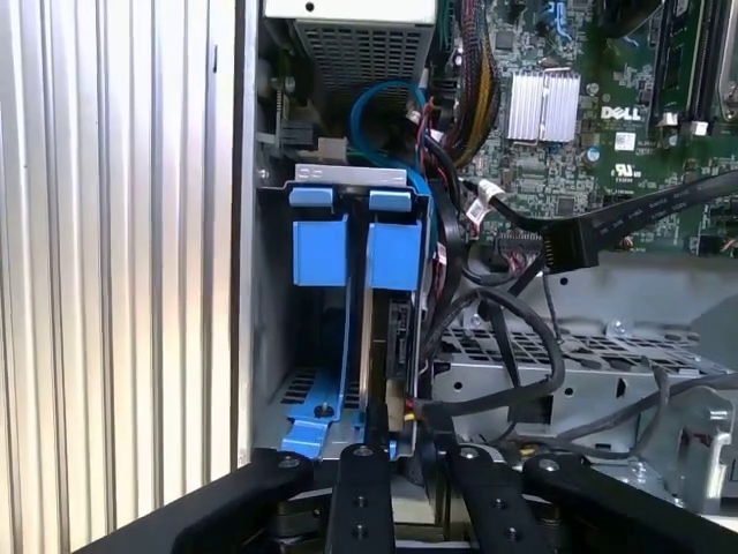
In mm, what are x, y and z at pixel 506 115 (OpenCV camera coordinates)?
(90, -109, 300)

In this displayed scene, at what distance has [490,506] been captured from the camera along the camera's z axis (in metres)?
0.087

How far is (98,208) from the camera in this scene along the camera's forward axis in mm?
336

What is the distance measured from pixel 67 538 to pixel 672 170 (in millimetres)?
540

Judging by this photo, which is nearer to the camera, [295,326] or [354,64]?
[354,64]

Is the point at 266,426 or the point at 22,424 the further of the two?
the point at 22,424

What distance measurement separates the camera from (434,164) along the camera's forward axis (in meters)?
0.237

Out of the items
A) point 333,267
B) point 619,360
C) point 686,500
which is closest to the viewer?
point 333,267

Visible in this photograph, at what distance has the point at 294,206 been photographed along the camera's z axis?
17.7cm

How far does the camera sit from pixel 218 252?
34.1 cm

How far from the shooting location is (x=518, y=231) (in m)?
0.312

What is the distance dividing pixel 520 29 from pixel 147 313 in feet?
1.090

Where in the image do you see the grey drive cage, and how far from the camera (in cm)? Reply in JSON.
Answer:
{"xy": [347, 174], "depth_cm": 17.8}

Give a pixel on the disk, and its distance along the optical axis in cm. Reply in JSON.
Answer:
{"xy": [376, 334], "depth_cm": 19.3}

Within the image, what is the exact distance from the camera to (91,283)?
34.3cm

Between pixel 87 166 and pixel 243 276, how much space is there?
0.795 feet

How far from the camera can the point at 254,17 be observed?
0.160 meters

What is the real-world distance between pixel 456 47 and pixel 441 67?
0.016m

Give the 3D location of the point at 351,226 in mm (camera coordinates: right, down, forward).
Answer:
(-8, -23, 188)
